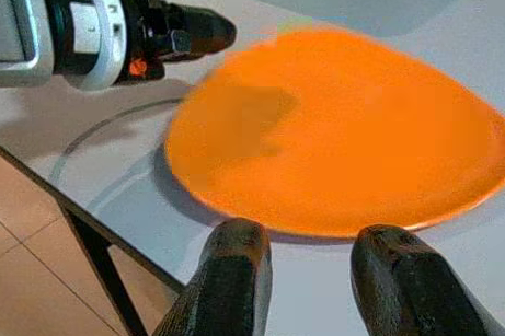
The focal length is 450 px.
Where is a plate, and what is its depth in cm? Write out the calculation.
Location: (343, 127)
Endpoints: (193, 91), (494, 194)
Apparent span = sqrt((494 - 193)^2 + (194 - 91)^2) = 318 px
Real span: about 22.2 cm
Depth = focal length * real span / apparent span = 450 * 22.2 / 318 = 31.4 cm
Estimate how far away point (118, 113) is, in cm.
34.7
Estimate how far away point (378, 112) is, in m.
0.328
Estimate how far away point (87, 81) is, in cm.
24.7
